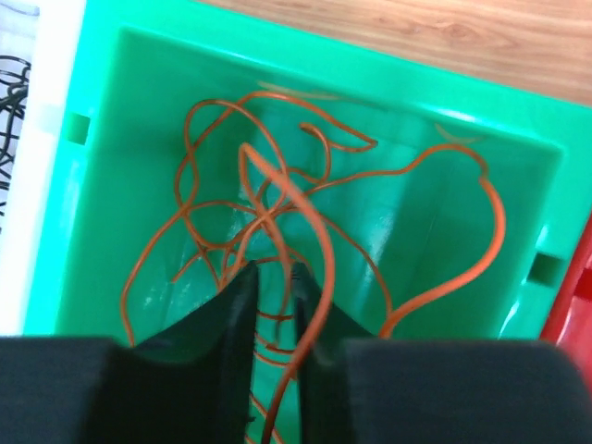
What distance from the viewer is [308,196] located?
16.4 centimetres

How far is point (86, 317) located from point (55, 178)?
1.59 inches

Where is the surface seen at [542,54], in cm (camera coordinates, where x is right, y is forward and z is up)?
(9.4, 15.1, 6.4)

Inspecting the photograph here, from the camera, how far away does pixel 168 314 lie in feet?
0.572

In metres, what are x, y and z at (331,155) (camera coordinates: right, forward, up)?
(0.014, 0.160, 0.027)

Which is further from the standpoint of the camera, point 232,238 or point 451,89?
point 232,238

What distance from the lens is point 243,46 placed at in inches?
3.44

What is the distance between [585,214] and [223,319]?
0.268 ft

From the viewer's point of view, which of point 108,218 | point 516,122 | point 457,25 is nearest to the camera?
point 516,122

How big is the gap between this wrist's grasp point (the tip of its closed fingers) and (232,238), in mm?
31

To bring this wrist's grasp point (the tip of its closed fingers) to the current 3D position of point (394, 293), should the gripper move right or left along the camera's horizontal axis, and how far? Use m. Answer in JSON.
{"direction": "right", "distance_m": 0.048}

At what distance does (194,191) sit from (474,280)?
9.9 centimetres

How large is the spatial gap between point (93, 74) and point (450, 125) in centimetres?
8.3

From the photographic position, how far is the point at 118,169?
0.337ft

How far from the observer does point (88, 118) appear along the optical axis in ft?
0.303

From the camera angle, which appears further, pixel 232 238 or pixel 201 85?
pixel 232 238

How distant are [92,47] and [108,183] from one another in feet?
0.105

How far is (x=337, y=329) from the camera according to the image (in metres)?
0.084

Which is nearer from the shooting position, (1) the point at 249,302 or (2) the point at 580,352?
(2) the point at 580,352

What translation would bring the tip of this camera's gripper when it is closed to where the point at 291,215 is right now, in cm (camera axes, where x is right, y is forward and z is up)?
(0.5, 1.7, 2.1)

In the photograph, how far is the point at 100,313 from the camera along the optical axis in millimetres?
115

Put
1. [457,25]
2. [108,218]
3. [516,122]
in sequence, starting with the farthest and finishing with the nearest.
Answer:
1. [457,25]
2. [108,218]
3. [516,122]

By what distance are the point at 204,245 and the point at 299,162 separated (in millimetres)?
52

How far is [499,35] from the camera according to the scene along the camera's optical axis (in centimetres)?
15.2

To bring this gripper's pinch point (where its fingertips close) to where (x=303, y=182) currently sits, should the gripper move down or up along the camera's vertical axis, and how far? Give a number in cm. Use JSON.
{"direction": "up", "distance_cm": 3.5}

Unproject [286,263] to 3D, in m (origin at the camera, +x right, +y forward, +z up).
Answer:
(-0.004, 0.159, -0.016)

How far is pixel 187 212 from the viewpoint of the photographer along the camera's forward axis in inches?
5.94
